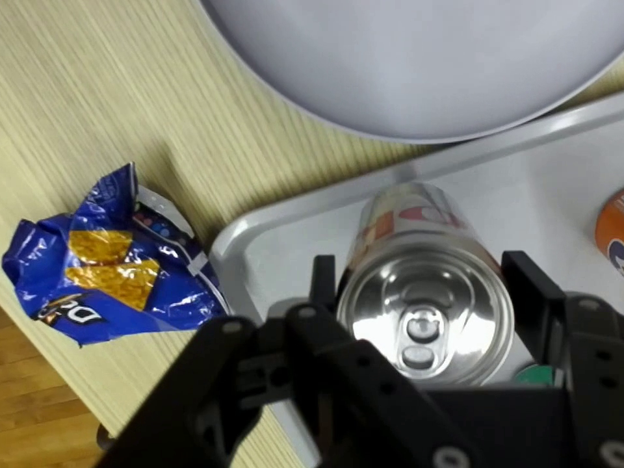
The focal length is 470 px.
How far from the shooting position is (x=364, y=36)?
25.8 cm

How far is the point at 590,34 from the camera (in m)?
0.241

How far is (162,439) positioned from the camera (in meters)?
0.082

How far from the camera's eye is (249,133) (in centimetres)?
29.4

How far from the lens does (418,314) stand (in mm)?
148

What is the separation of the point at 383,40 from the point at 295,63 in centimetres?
5.0

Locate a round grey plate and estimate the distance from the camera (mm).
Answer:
(432, 65), 261 mm

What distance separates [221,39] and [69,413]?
1.565 m

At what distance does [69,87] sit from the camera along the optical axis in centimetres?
29.5

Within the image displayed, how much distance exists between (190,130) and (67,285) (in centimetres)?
11.5

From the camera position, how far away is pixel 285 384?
11.9 centimetres

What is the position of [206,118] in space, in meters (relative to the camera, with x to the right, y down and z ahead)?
(-0.065, -0.071, 0.293)

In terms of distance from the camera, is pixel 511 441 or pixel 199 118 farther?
pixel 199 118

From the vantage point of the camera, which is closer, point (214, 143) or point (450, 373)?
point (450, 373)

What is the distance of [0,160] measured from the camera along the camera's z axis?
1.059ft

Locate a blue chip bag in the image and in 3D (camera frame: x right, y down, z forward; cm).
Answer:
(114,267), at (-11.4, 1.9, 27.9)

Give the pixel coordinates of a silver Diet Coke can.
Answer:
(425, 325)

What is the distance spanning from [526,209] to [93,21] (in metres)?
0.281

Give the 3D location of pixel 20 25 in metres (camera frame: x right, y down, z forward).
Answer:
(-0.169, -0.122, 0.282)

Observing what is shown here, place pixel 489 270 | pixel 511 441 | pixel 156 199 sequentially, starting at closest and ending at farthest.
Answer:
pixel 511 441 < pixel 489 270 < pixel 156 199
